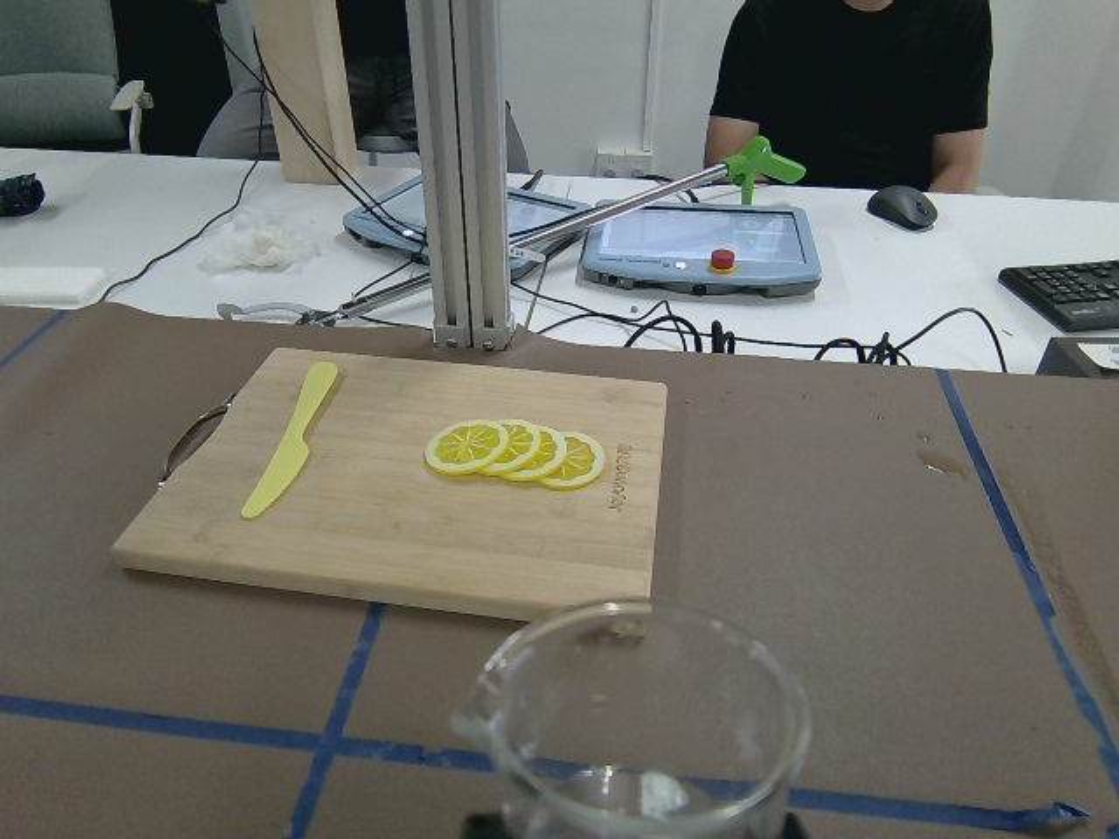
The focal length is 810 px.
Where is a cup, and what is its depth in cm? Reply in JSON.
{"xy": [632, 717], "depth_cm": 42.2}
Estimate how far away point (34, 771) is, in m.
0.399
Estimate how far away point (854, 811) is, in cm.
38.6
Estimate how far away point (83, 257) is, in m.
1.088
